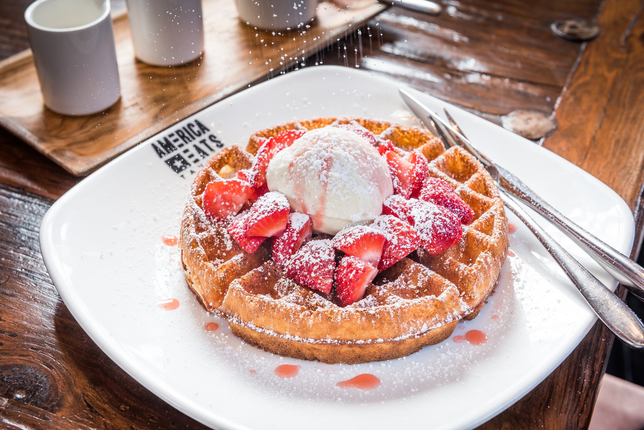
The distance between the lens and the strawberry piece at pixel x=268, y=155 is 49.5cm.
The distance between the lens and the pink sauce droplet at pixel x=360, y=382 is 43.5cm.
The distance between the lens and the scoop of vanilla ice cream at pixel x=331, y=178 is 46.1cm.
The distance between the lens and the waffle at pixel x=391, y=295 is 44.3cm.
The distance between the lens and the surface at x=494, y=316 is 46.9cm.
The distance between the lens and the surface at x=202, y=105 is 61.0cm.
